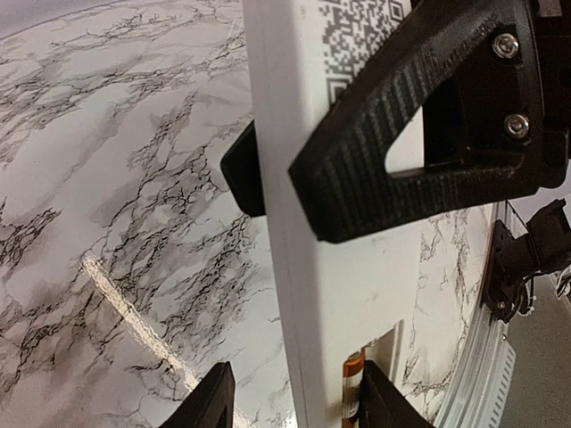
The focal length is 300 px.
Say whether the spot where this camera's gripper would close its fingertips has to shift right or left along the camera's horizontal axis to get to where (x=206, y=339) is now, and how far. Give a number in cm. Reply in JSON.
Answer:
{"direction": "left", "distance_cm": 6.2}

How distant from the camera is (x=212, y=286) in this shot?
22.2cm

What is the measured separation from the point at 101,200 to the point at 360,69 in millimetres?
235

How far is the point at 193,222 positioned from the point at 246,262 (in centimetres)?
5.5

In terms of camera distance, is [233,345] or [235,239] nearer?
[233,345]

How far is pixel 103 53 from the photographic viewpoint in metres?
0.28

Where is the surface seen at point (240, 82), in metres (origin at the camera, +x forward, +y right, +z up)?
(0.351, -0.064, 0.174)

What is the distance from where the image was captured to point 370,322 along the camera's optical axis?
6.8cm

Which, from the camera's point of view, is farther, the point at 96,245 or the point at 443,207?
the point at 96,245

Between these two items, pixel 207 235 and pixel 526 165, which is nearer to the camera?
pixel 526 165

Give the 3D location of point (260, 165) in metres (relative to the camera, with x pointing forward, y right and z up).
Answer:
(0.060, -0.006, 0.011)

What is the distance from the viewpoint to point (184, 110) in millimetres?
293

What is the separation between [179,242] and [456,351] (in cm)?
31.4

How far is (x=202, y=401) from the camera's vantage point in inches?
2.63

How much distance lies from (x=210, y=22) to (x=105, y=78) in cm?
21.7

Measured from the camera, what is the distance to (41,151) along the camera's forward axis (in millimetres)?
204

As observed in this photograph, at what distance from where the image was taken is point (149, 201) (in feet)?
0.76

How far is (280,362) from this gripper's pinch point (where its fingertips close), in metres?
0.13

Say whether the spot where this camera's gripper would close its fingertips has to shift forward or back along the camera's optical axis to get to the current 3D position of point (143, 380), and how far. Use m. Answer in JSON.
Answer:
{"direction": "forward", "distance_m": 0.075}

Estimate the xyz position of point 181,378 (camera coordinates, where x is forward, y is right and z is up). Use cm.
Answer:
(18.0, -7.6, -11.0)

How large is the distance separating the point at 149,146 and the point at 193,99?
8.6cm

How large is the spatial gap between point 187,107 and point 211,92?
4.2cm

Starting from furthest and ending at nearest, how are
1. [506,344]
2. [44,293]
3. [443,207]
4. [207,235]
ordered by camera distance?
[506,344] > [207,235] > [44,293] > [443,207]

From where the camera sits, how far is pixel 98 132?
0.782ft

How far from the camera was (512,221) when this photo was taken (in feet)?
1.67

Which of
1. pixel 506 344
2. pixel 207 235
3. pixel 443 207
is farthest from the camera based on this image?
pixel 506 344

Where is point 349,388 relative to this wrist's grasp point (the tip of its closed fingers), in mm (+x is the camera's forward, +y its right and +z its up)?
(-20, 15, 7)
